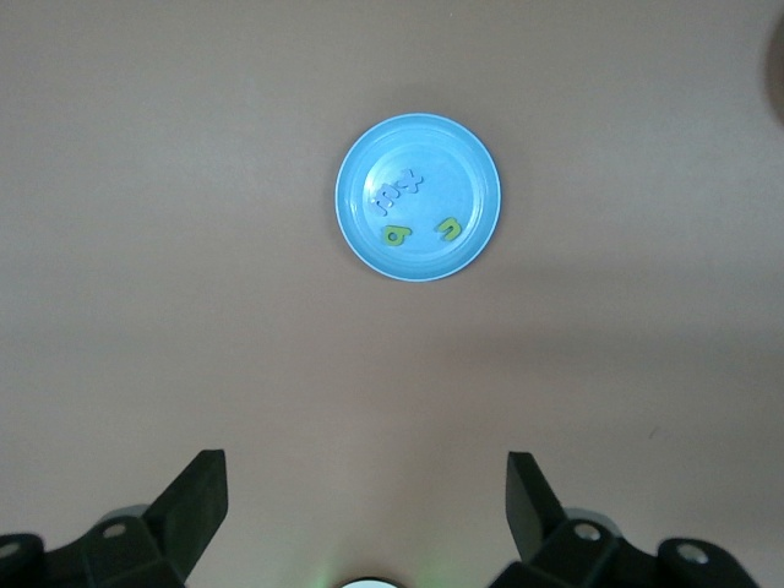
Would you mind estimating how wide the blue plate at 464,172 is? Report lengths in cm. Reply in plain English. -> 20.0 cm wide.
